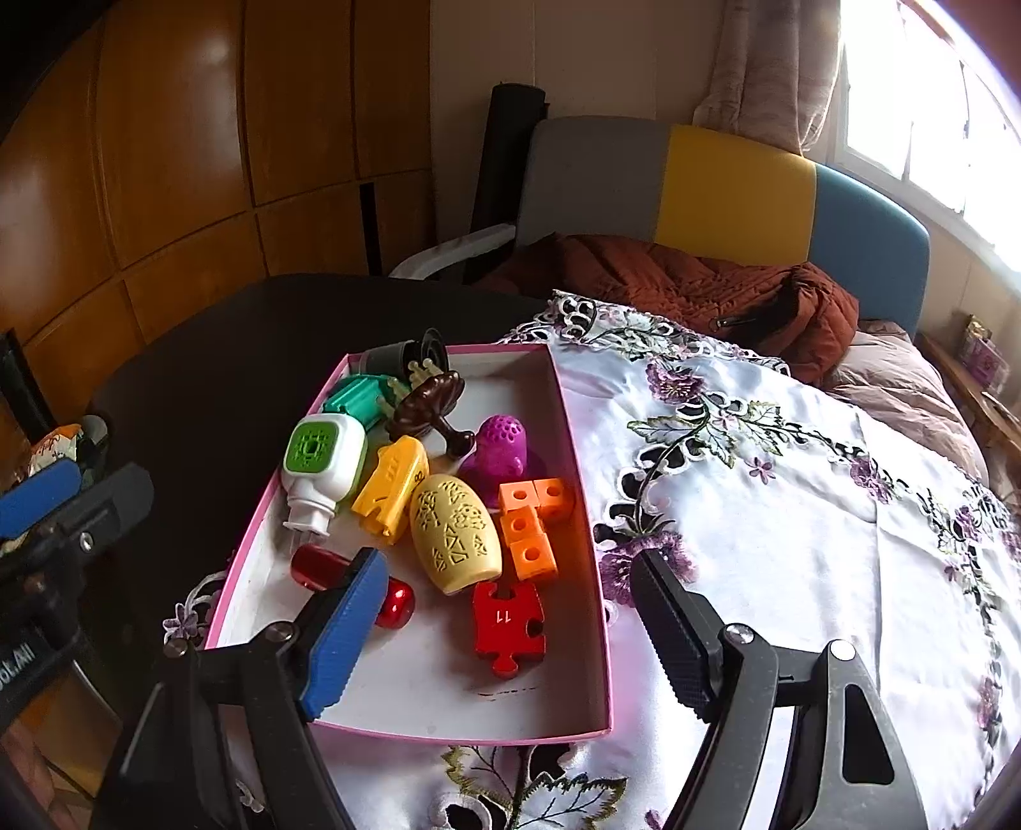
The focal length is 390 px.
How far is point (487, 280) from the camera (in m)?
0.82
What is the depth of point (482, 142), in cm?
109.3
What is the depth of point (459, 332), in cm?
43.1
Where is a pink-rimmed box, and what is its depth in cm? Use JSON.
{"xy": [420, 684], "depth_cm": 15.8}
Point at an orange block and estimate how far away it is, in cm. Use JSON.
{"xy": [533, 554], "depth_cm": 19.3}
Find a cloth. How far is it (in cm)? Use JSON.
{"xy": [792, 312], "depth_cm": 50.7}
